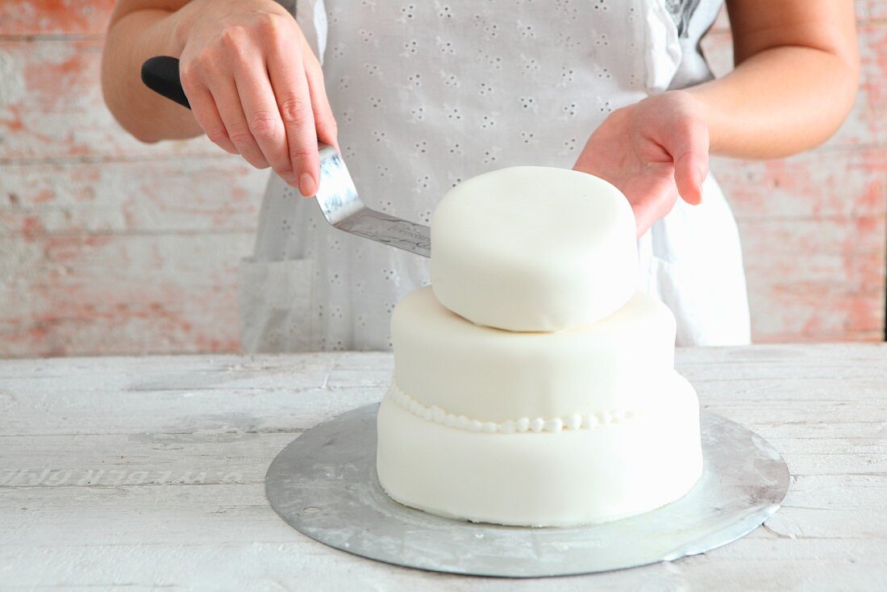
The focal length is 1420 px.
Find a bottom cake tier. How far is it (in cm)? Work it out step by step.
Pixel: (542, 460)
Opposite edges: (377, 465), (701, 457)
Size in pixels = sqrt((701 - 377)**2 + (465 - 457)**2) = 324 px
True size ~ 23.2 cm
Depth = focal length * true size / size in pixels = 1420 * 23.2 / 324 = 101.7 cm
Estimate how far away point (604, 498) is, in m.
1.005
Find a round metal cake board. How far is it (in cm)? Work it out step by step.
Pixel: (435, 542)
Opposite edges: (268, 500), (772, 510)
Size in pixels = sqrt((772 - 268)**2 + (510 - 500)**2) = 504 px
True size ~ 36.0 cm
Depth = focal length * true size / size in pixels = 1420 * 36.0 / 504 = 101.4 cm
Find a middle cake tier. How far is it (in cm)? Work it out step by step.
Pixel: (530, 362)
Opposite edges: (397, 362), (673, 362)
Size in pixels = 673 - 397 = 276 px
True size ~ 19.7 cm
Depth = focal length * true size / size in pixels = 1420 * 19.7 / 276 = 101.4 cm
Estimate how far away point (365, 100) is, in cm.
145.4
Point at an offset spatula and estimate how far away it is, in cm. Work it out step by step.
Pixel: (328, 186)
Opposite edges: (144, 64), (429, 256)
Size in pixels = sqrt((429 - 144)**2 + (256 - 64)**2) = 344 px
True size ~ 28.8 cm
Depth = focal length * true size / size in pixels = 1420 * 28.8 / 344 = 118.9 cm
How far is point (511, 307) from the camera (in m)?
0.992
